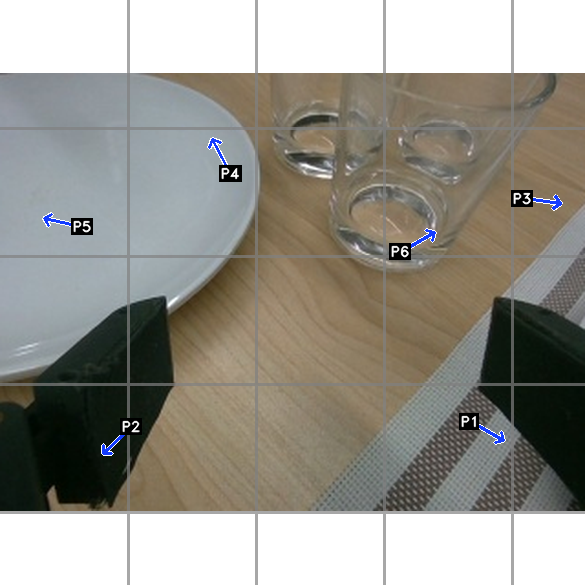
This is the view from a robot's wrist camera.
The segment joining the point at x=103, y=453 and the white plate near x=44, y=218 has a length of 170 mm.
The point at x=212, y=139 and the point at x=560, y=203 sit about 201 mm from each other.
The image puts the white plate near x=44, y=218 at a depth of 193 mm.
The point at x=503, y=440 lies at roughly 144 mm from the camera.
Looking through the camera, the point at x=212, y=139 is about 215 mm away.
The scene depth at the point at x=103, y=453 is 63 mm.
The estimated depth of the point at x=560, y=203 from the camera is 227 mm.
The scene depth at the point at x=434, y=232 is 170 mm.
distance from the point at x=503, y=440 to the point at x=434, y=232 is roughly 86 mm
